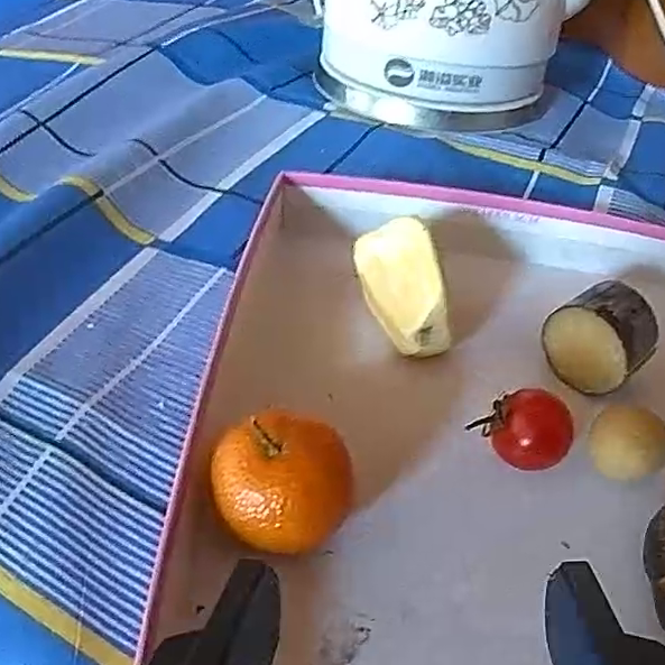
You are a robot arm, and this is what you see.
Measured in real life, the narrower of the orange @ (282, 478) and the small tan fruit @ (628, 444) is the small tan fruit.
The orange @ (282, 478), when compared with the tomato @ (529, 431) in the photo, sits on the left.
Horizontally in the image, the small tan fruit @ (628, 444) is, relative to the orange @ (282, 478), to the right.
